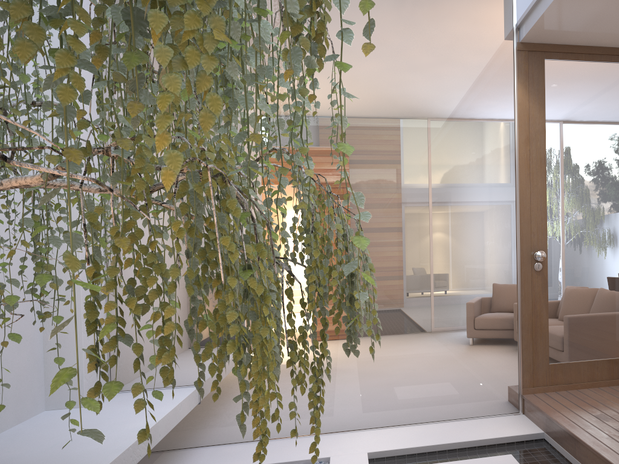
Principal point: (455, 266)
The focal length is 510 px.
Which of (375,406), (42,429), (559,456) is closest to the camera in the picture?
(42,429)

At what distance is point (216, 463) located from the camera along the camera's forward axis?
2901 millimetres

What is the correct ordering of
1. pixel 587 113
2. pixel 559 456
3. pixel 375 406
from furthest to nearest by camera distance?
pixel 587 113 > pixel 375 406 > pixel 559 456

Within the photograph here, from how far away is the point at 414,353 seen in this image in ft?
11.2

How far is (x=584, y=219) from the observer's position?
3.66 meters

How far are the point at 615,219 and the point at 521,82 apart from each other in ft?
3.93

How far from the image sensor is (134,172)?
824 mm

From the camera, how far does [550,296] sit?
3620 millimetres

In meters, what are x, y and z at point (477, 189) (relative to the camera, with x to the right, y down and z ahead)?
(0.16, -0.53, 3.49)

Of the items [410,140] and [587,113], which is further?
[587,113]

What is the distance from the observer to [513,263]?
11.7 feet

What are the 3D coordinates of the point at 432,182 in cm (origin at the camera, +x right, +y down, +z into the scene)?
(-15, -56, 343)

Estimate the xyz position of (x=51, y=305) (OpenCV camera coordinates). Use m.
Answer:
(-2.14, 0.21, 2.71)

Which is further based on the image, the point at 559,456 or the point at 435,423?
the point at 435,423

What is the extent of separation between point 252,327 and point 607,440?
2267 millimetres

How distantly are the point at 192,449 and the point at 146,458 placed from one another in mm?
243

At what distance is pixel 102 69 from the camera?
1140 millimetres

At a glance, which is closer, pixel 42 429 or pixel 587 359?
pixel 42 429

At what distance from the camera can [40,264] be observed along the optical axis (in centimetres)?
169

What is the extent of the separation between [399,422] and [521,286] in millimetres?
1227

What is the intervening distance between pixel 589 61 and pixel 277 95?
3041mm

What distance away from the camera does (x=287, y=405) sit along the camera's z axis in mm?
3254

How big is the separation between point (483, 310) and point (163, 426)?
1.98 meters
